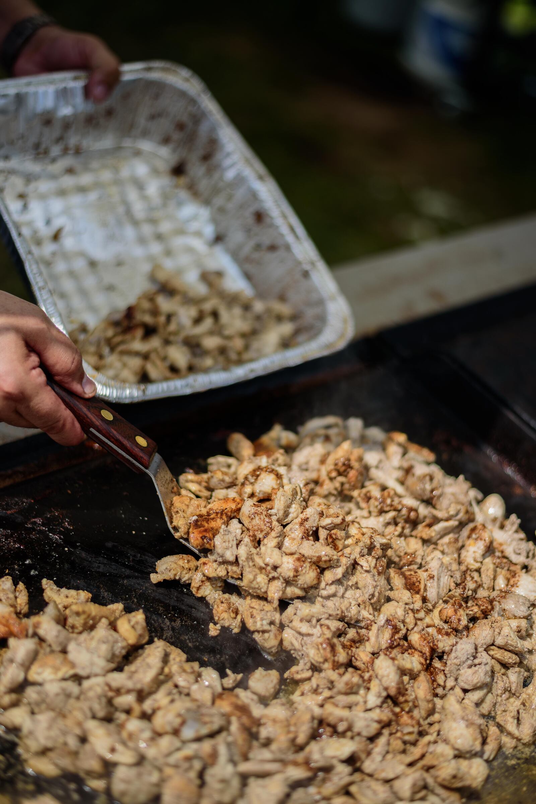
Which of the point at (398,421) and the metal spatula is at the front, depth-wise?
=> metal spatula
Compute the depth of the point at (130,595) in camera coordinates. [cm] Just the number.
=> 58.7
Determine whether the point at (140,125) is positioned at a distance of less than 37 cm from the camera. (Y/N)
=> N
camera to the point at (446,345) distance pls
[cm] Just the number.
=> 81.3
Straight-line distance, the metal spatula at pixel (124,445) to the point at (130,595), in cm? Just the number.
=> 10.2
